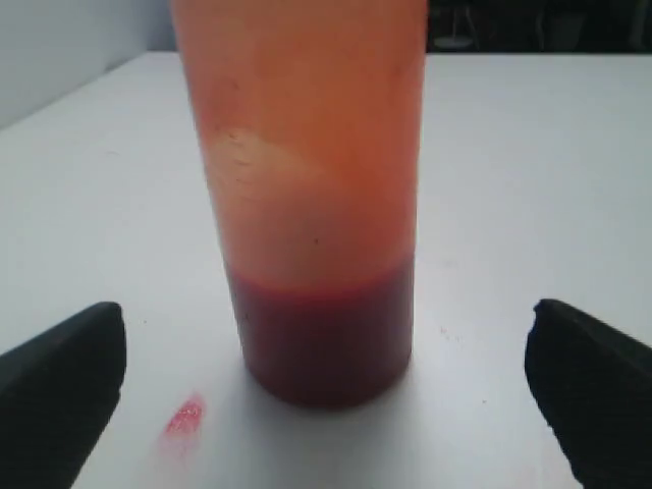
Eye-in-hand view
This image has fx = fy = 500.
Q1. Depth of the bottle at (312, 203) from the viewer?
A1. 13.8 centimetres

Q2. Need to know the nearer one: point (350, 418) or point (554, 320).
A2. point (554, 320)

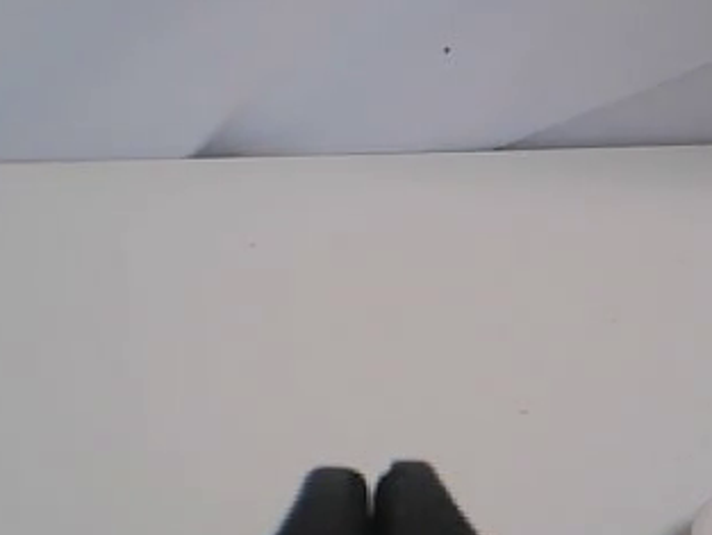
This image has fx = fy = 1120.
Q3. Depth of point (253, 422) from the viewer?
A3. 46.3 centimetres

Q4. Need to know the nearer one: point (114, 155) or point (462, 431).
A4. point (462, 431)

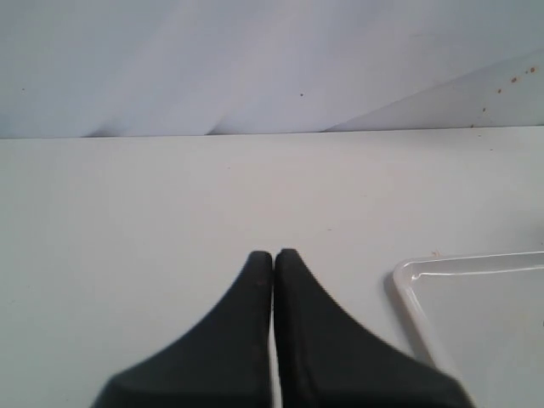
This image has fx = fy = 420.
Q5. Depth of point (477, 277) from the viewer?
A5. 39.9 centimetres

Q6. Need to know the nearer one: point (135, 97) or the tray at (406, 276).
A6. the tray at (406, 276)

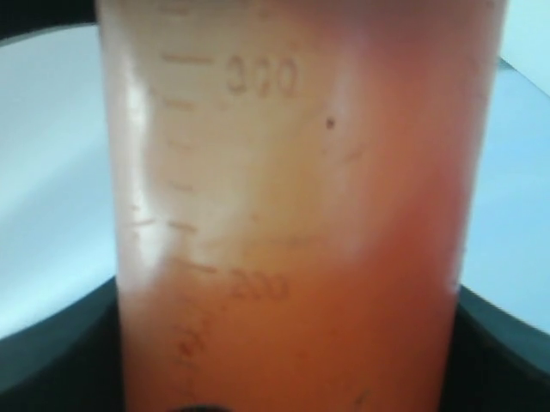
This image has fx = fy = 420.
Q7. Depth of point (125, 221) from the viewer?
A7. 7.5 centimetres

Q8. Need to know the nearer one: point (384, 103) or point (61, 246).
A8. point (384, 103)

